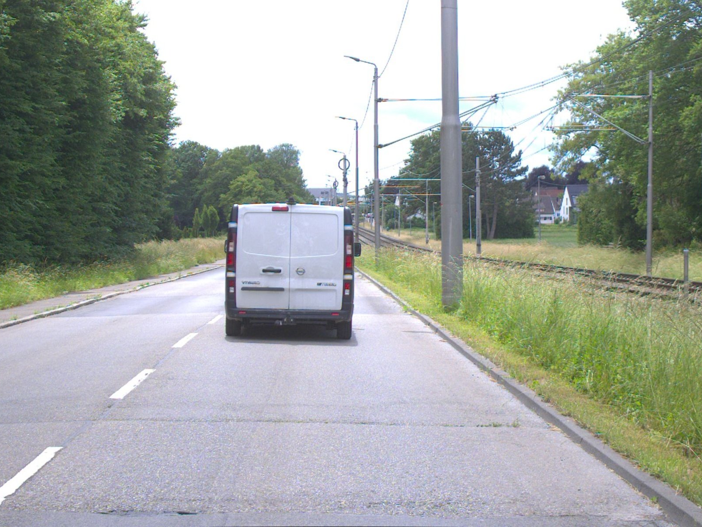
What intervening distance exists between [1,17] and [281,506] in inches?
1317

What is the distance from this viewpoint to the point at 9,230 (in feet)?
151

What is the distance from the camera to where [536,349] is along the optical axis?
1800 cm

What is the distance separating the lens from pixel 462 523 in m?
8.29

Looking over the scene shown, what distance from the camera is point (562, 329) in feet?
56.2

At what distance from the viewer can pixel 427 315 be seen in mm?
29331

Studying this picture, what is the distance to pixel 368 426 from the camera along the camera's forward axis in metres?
12.1

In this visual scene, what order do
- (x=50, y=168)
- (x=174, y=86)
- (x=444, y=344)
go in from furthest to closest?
1. (x=174, y=86)
2. (x=50, y=168)
3. (x=444, y=344)

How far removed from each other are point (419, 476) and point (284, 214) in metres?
11.2

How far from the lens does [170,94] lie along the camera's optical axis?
64940 millimetres

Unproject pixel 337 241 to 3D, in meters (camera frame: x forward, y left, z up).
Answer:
(20.61, 0.19, 0.29)

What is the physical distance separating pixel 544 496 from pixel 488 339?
12357mm

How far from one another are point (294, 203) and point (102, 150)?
36296 millimetres

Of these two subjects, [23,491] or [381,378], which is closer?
[23,491]

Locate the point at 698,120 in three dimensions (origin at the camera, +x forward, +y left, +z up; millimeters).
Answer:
(68123, -15666, 6385)

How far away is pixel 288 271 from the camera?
67.3 feet

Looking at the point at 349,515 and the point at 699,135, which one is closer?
the point at 349,515

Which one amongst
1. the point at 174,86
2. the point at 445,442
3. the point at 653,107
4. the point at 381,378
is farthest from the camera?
the point at 653,107

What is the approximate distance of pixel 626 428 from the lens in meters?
11.6

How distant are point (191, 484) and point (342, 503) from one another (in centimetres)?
111

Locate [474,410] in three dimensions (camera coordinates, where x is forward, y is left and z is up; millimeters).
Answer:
(13553, -1116, -1310)

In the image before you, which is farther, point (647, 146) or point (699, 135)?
point (647, 146)

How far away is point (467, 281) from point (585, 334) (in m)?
12.7
